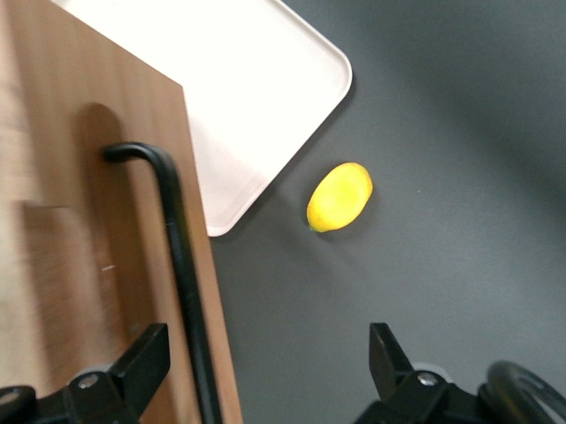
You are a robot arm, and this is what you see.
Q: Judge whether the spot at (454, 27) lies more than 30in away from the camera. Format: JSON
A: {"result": false}
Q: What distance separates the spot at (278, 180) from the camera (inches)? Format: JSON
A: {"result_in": 16.1}
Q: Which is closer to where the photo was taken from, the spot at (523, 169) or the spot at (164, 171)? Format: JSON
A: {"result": "spot at (164, 171)"}
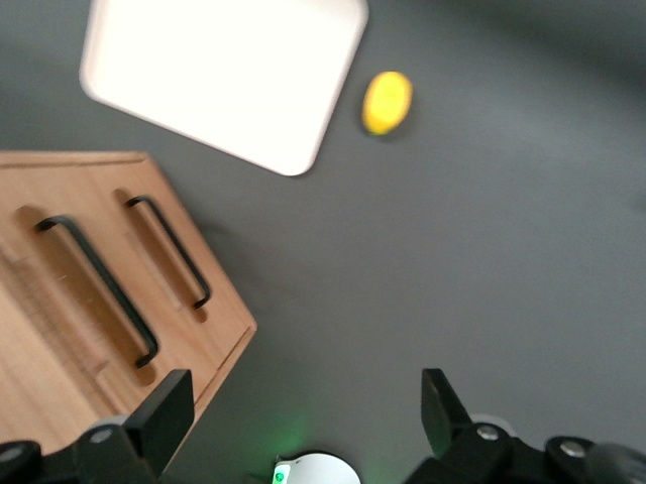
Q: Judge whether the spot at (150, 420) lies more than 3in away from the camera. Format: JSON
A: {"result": true}
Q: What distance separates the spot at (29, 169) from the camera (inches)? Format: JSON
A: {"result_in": 15.6}
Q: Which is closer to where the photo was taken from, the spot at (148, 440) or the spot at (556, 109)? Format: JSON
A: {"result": "spot at (148, 440)"}
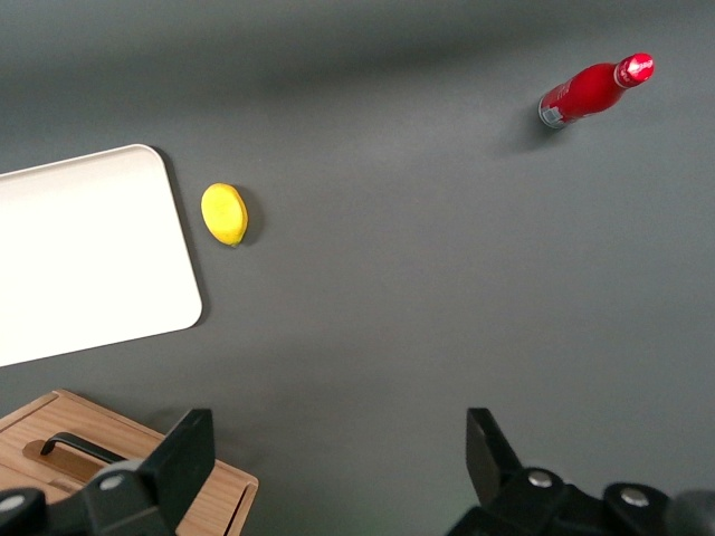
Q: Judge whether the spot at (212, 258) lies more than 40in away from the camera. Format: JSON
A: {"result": false}
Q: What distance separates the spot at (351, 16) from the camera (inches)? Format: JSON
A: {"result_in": 22.6}
